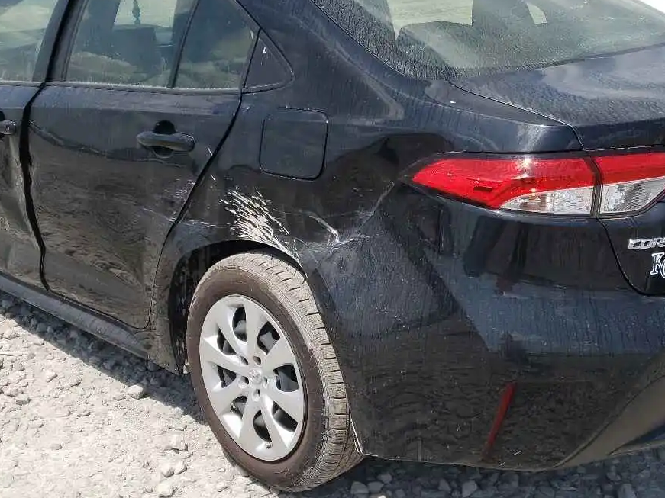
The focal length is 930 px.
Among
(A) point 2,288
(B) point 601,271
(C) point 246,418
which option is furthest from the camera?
(A) point 2,288

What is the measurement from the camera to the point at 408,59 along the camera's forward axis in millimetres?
2501

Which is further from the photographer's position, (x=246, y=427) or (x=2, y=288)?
(x=2, y=288)

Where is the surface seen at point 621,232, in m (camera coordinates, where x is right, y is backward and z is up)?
(0.69, -2.21, 0.04)

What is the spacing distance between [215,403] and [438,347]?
96cm

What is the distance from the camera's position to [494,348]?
225cm

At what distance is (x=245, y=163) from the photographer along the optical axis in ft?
8.83

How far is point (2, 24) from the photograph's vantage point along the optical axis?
4.05 metres

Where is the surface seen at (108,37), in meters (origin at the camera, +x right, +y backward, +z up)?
(-0.80, -3.34, 0.76)

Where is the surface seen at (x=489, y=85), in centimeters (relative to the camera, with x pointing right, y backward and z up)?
(41, -240, 43)

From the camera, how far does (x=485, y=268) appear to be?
88.4 inches

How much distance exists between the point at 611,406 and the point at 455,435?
0.40 metres

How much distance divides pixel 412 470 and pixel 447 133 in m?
1.25

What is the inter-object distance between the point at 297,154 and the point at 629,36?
1.22 m

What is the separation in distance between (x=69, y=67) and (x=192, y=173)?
0.89m

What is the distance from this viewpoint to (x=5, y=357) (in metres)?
4.02

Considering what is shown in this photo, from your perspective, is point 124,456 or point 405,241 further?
point 124,456

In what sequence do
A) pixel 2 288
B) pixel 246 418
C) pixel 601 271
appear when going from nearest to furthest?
1. pixel 601 271
2. pixel 246 418
3. pixel 2 288

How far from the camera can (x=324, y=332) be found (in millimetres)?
2550

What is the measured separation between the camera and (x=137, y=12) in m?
3.27

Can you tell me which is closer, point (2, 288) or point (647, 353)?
point (647, 353)

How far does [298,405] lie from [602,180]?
110cm

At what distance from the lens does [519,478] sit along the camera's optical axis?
9.83ft
